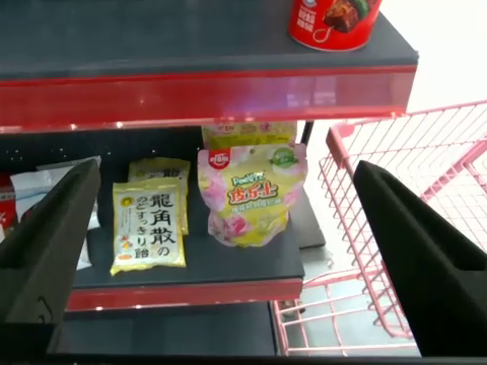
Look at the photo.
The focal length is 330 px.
The physical width of the yellow bag @ x=150, y=228 comes out to 12cm.
Width-wise, the pink-green bag @ x=254, y=193 comes in at 15cm.
The pink-green bag @ x=254, y=193 is at a depth of 53cm.
The estimated distance from the yellow bag @ x=150, y=228 to the pink-green bag @ x=254, y=193 is 21cm.
